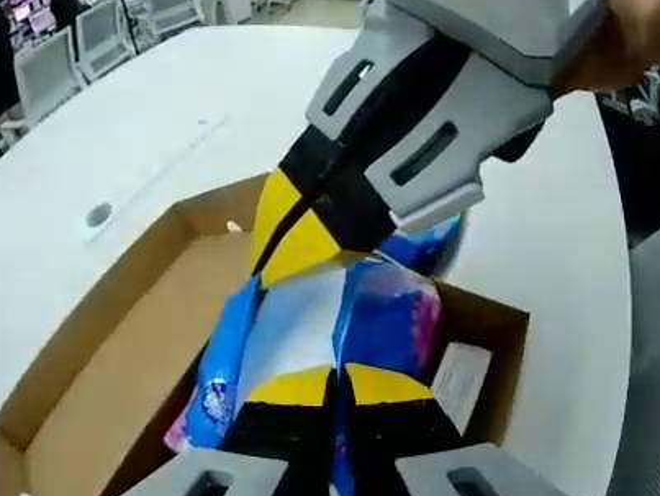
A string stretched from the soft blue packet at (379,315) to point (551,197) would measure 12 inches.
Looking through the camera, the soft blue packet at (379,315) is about 5 inches away.
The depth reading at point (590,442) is 7 inches.
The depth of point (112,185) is 16 inches.
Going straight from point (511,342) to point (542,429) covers 4 inches.
